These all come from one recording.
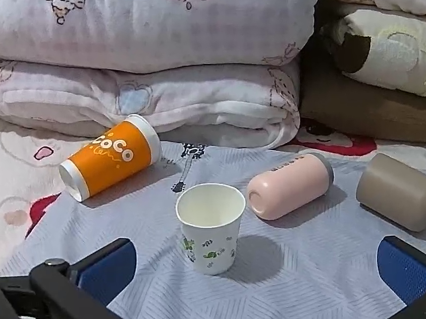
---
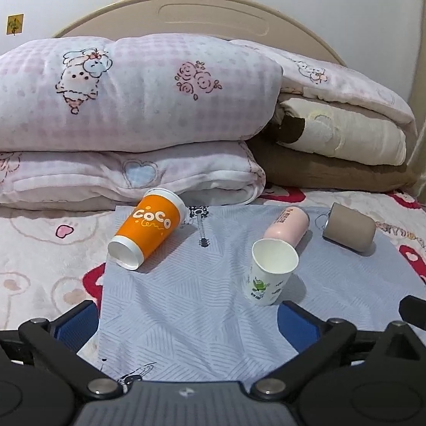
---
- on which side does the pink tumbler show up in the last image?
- right
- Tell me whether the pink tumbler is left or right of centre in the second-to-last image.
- right
